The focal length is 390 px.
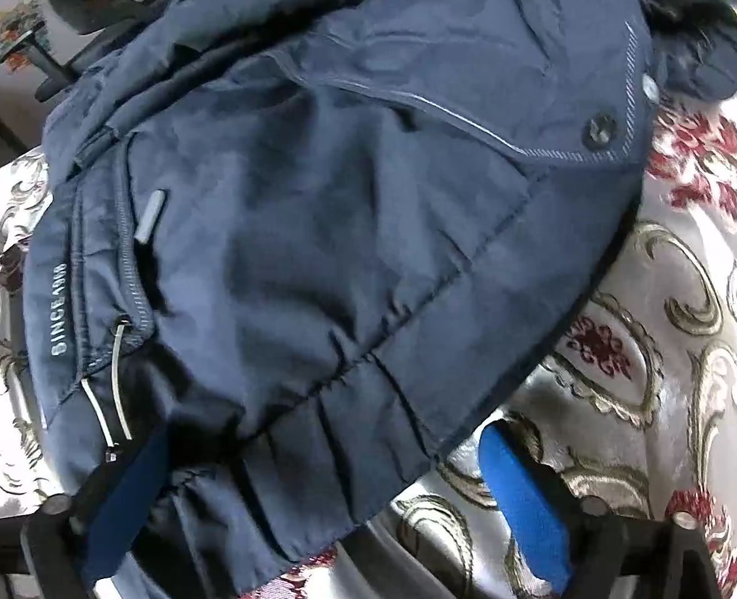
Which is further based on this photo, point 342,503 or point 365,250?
point 365,250

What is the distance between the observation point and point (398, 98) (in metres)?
0.145

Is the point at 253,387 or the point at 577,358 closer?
the point at 253,387

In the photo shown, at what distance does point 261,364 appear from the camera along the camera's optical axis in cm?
10.6

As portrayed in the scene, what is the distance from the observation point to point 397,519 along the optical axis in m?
0.114

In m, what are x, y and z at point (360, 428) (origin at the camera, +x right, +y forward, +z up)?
(-0.002, 0.098, -0.034)

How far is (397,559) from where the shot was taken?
100 mm

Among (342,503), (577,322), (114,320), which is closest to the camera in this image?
(342,503)

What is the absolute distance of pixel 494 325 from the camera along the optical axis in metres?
0.106

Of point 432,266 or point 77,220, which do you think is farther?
point 77,220

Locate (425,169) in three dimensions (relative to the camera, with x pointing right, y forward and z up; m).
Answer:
(0.020, 0.127, 0.045)

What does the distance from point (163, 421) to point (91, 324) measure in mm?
50

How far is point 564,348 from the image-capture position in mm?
130

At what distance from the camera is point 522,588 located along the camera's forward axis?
9.0cm

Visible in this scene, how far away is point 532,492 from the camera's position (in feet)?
0.239

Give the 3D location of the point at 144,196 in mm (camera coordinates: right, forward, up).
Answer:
(-94, 140, 46)

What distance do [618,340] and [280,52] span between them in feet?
0.876

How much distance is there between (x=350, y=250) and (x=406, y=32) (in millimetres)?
162

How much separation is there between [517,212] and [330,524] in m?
0.111

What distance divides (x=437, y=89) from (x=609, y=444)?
0.157m

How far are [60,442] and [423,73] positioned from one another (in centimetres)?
21.3

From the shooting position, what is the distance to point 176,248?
0.125 metres

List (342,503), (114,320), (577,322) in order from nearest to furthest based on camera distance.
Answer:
(342,503), (114,320), (577,322)
